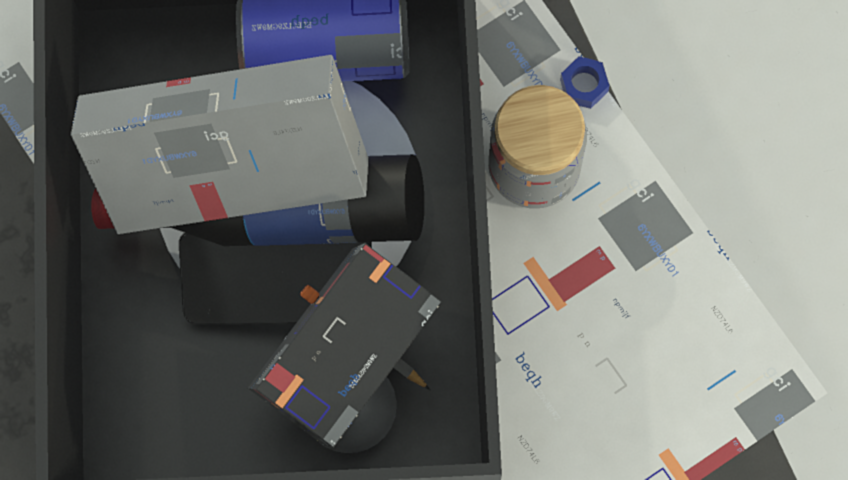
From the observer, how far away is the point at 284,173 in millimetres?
1615

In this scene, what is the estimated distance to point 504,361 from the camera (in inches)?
68.91

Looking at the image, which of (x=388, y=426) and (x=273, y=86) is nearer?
(x=273, y=86)

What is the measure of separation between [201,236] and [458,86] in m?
0.239

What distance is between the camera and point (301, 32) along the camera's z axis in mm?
1726

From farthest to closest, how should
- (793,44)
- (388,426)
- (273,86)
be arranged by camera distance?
(793,44), (388,426), (273,86)

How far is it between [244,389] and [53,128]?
0.781 feet

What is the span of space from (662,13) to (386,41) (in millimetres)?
865

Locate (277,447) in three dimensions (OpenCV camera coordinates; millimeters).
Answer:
(-105, 149, 1732)

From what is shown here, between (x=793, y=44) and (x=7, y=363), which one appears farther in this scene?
(x=793, y=44)

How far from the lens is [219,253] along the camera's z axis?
67.94 inches

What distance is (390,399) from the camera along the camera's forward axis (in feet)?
5.547

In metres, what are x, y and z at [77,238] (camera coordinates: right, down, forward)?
(-0.251, -0.001, 1.754)

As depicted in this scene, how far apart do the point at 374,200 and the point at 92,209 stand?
0.210 metres

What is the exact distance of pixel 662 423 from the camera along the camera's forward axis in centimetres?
173.8

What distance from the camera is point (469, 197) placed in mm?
1731

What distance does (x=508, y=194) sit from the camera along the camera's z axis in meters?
1.760

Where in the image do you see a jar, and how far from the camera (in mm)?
(537, 146), 1691 mm
